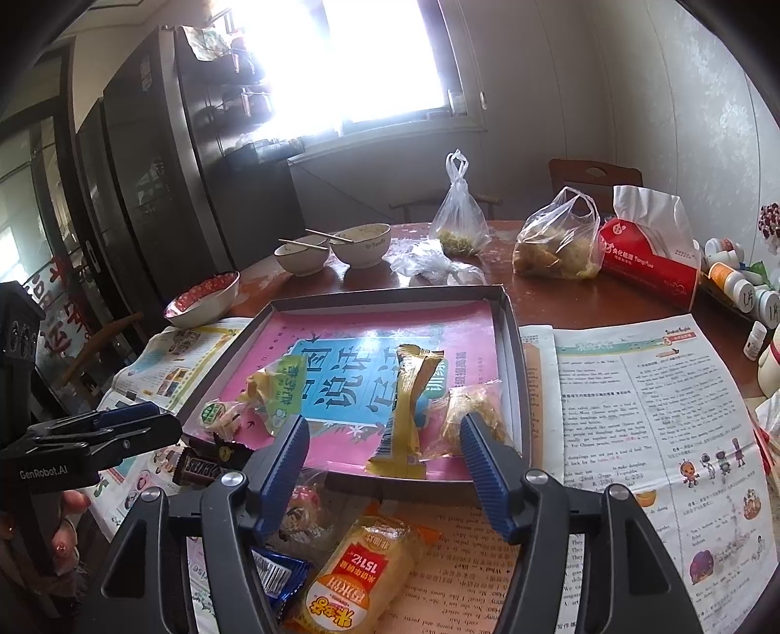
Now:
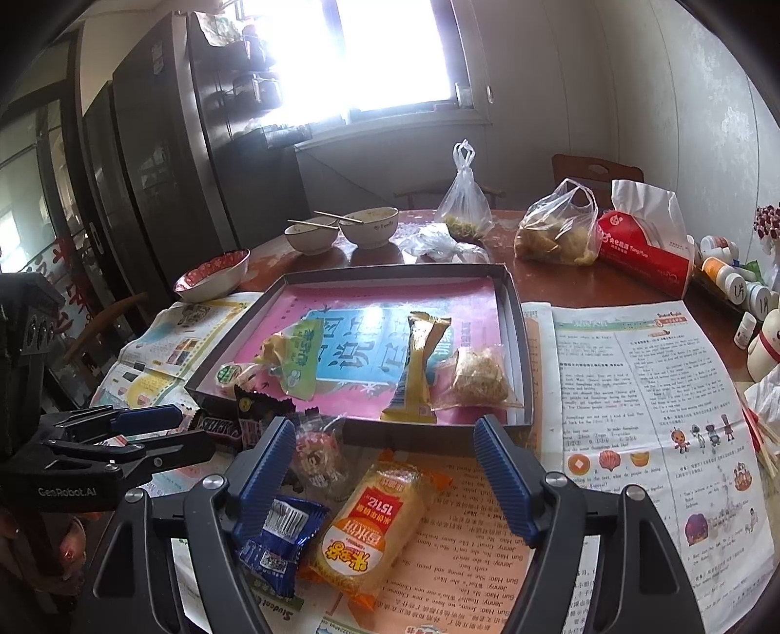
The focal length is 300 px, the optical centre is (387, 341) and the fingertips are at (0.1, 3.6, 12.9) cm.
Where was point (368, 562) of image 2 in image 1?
[352, 619]
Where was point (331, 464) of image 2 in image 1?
[313, 519]
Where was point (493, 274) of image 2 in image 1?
[490, 296]
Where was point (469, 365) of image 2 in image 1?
[461, 411]
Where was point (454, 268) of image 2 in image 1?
[448, 292]
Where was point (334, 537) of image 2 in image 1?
[318, 592]
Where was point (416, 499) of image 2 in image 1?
[403, 556]
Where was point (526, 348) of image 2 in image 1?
[525, 381]
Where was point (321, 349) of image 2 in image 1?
[308, 385]
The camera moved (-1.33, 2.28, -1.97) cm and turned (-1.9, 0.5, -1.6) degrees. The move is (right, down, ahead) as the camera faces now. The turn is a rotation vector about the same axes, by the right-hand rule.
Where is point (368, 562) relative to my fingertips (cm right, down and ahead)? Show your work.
Same point in image 1: (352, 619)
Lens distortion: too large to triangulate
Depth by eye ~ 13.0 cm
Right of the camera ~ -1.0 cm
Down from the camera ~ 12.0 cm
Offset = (right, down, depth) - fingertips = (-1.0, 12.0, 13.0) - (0.1, 3.6, 12.9) = (-1.1, 8.4, 0.1) cm
Between the fingers? no
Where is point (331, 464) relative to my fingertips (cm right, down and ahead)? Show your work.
Same point in image 1: (313, 519)
Lens distortion: too large to triangulate
Depth by eye ~ 17.4 cm
Right of the camera ~ -3.5 cm
Down from the camera ~ 7.7 cm
Offset = (right, down, depth) - fingertips = (-3.5, 7.7, 17.4) - (0.1, 3.6, 12.9) = (-3.6, 4.1, 4.5) cm
Between the fingers? no
